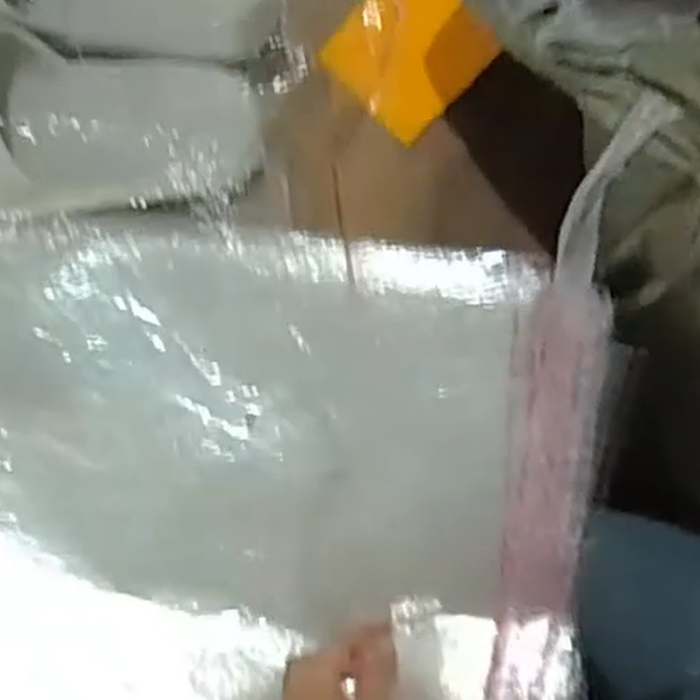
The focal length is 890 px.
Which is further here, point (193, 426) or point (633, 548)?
point (633, 548)

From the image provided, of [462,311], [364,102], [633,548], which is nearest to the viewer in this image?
[462,311]

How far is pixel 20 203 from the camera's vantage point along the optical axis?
1.655 ft

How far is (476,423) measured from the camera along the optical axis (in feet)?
1.696

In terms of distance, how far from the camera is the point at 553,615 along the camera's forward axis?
523 mm

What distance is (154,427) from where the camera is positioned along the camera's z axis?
522mm

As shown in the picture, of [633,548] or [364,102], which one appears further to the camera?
[633,548]

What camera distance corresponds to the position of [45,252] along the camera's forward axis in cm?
51.1

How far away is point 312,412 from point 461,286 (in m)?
0.113

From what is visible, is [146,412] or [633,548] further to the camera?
[633,548]

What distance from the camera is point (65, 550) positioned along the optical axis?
0.519 metres

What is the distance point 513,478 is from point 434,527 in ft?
0.177

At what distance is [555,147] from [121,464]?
350 mm

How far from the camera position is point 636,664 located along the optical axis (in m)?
0.636

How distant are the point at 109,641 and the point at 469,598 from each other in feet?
0.689

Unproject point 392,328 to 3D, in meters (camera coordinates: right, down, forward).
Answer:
(0.024, -0.013, 0.509)

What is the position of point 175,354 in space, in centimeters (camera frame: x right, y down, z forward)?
(-10.3, 0.3, 51.7)

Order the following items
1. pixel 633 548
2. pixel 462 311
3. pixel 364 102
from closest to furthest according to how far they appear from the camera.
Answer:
pixel 462 311
pixel 364 102
pixel 633 548

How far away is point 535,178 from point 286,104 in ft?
0.589

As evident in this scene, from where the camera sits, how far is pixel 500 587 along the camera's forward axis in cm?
52.2

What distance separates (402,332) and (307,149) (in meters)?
0.134

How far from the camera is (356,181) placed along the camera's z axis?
0.553 m

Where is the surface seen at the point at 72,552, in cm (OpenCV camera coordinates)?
(-16.4, 12.0, 51.9)
